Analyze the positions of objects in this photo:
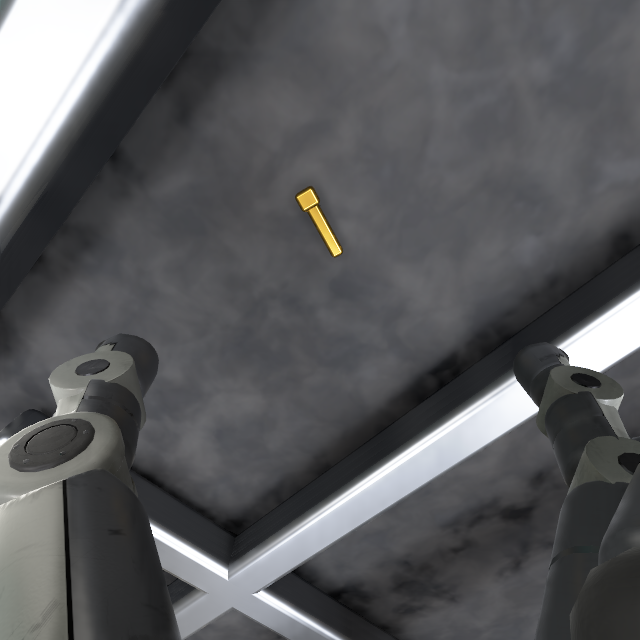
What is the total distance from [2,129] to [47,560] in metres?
0.224

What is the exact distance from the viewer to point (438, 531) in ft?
1.368

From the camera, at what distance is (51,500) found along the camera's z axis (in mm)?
76

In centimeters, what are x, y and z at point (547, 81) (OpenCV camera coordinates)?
(14.8, -15.5, 24.1)

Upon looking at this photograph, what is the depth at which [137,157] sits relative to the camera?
0.861 feet

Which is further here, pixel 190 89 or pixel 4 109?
pixel 190 89

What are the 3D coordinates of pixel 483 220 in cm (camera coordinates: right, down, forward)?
(12.2, -7.4, 27.7)

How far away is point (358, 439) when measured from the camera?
0.364m

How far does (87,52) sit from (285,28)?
0.117m

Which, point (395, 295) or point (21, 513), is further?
point (395, 295)

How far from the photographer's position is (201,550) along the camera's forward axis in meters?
0.369

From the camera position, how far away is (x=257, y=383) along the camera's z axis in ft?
1.112

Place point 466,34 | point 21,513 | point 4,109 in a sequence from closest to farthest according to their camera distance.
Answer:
1. point 21,513
2. point 4,109
3. point 466,34

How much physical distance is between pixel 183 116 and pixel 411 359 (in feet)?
0.839

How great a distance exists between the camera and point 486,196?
0.270 meters

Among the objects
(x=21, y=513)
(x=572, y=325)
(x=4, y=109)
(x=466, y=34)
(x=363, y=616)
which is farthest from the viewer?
(x=363, y=616)

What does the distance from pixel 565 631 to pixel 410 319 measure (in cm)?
25.7

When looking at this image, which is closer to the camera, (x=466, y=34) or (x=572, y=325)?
(x=466, y=34)

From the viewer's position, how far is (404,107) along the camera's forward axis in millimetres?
248

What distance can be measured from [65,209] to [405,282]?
0.251 meters

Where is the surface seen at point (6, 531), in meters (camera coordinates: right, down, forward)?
(-0.061, 0.041, 0.072)

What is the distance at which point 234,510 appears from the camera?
40.7 centimetres

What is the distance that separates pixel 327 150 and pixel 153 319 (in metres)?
0.195
